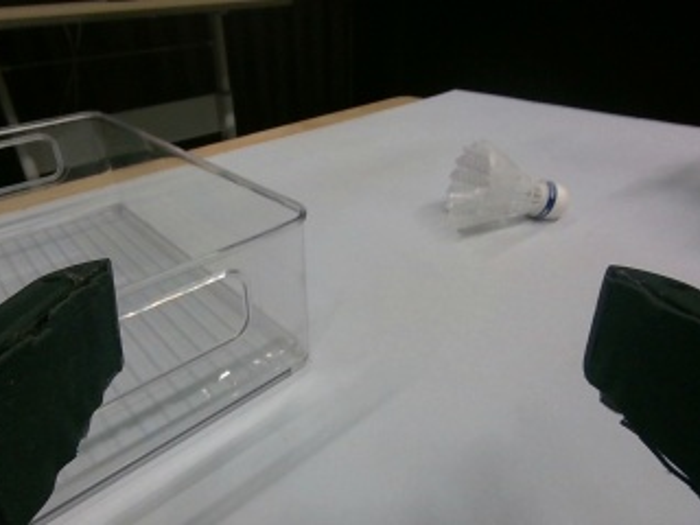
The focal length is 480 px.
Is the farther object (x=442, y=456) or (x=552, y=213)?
(x=552, y=213)

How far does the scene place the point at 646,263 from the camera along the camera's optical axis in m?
0.307

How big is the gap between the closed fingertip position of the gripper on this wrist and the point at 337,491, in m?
0.094

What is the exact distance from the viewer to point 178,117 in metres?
1.857

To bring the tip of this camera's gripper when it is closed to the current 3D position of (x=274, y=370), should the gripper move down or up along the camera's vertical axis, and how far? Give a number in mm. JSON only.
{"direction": "down", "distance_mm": 41}

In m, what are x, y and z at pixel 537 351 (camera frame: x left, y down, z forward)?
(-0.089, 0.043, 0.236)

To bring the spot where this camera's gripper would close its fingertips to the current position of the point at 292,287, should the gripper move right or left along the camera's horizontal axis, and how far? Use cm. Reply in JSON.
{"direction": "left", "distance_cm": 2.4}

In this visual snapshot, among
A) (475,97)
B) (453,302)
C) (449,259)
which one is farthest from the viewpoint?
(475,97)

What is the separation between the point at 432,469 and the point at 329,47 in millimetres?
2157

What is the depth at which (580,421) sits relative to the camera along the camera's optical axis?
0.201 meters

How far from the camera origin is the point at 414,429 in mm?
195

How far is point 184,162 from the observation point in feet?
0.826

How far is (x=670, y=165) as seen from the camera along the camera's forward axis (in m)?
0.453

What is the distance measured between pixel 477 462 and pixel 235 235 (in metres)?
0.151

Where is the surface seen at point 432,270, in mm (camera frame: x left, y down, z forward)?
(-50, 5, 298)

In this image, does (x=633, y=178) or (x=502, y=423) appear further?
(x=633, y=178)

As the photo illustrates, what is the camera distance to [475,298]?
0.273m

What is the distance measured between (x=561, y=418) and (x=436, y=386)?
5.1cm

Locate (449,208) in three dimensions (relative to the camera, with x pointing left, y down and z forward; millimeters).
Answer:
(-68, -37, 337)

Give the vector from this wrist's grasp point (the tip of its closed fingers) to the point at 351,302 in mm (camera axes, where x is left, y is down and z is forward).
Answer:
(-1, 15, 155)

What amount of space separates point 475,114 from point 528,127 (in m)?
0.075

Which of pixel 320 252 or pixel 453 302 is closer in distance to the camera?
pixel 453 302

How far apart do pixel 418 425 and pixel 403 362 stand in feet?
0.122

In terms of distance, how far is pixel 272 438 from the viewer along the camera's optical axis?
0.619 ft

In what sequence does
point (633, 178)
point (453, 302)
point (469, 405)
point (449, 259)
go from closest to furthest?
point (469, 405), point (453, 302), point (449, 259), point (633, 178)

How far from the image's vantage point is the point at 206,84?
6.451 ft

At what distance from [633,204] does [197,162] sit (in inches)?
12.84
